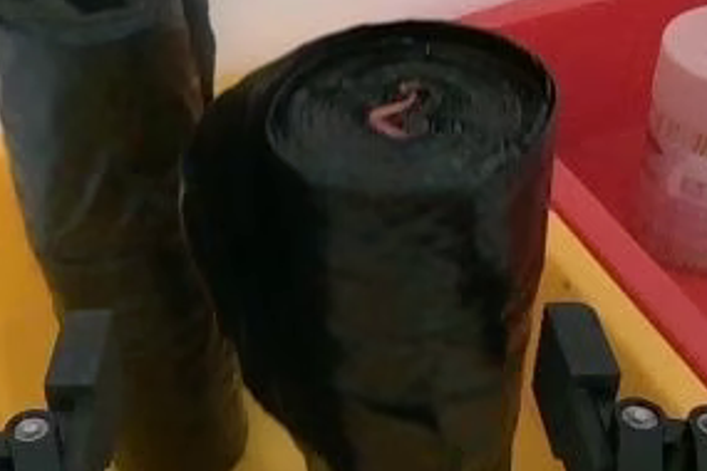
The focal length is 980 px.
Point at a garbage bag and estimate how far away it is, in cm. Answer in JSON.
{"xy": [378, 256], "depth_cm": 14.5}
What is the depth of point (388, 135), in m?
0.148
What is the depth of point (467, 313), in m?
0.161
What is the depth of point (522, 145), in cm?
14.4
